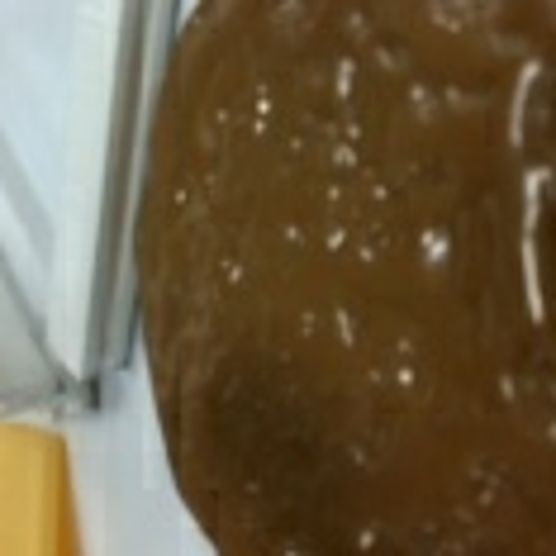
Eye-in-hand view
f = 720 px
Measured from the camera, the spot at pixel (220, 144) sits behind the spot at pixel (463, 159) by 3 cm.
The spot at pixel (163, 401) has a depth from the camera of 9 cm.
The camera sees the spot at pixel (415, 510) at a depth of 6 cm.
